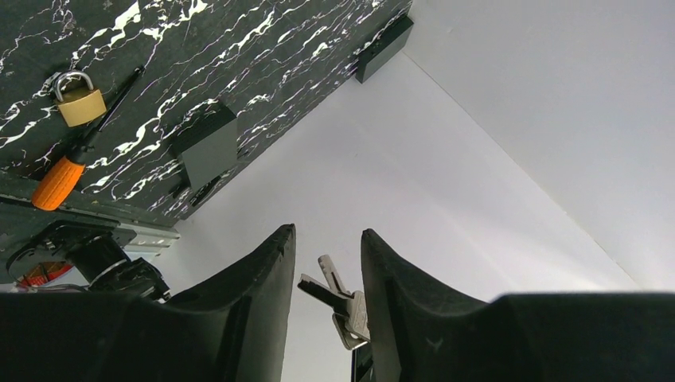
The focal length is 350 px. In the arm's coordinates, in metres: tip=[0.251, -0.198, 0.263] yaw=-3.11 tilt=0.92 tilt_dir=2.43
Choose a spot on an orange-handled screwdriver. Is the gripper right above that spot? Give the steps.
Orange-handled screwdriver: at (57, 185)
Going straight down, the gripper lands: above the picture
Gap right in the picture ≈ -0.166 m
Gap up in the picture ≈ -0.200 m
Picture right, in the arm's axes = (cos(yaw), sin(yaw)) = (cos(-3.11), sin(-3.11)) = (-1.000, -0.032)
Picture up, in the arm's axes = (-sin(yaw), cos(yaw)) = (0.032, -1.000)
Move = gap right * picture right + gap up * picture up = -0.166 * (-1.000, -0.032) + (-0.200) * (0.032, -1.000) = (0.160, 0.205) m
Target = tip + move = (0.251, -0.198) + (0.160, 0.205) = (0.411, 0.007) m
Distance to move = sqrt(0.160^2 + 0.205^2) = 0.260 m
Lined up (within 0.02 m)? 0.260 >= 0.02, so no
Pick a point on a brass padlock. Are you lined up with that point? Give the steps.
Brass padlock: at (80, 103)
Going straight down, the gripper lands: above the picture
Gap right in the picture ≈ -0.079 m
Gap up in the picture ≈ -0.145 m
Picture right, in the arm's axes = (cos(yaw), sin(yaw)) = (cos(-3.11), sin(-3.11)) = (-1.000, -0.032)
Picture up, in the arm's axes = (-sin(yaw), cos(yaw)) = (0.032, -1.000)
Move = gap right * picture right + gap up * picture up = -0.079 * (-1.000, -0.032) + (-0.145) * (0.032, -1.000) = (0.074, 0.148) m
Target = tip + move = (0.251, -0.198) + (0.074, 0.148) = (0.325, -0.050) m
Distance to move = sqrt(0.074^2 + 0.148^2) = 0.165 m
Lined up (within 0.02 m)? 0.165 >= 0.02, so no
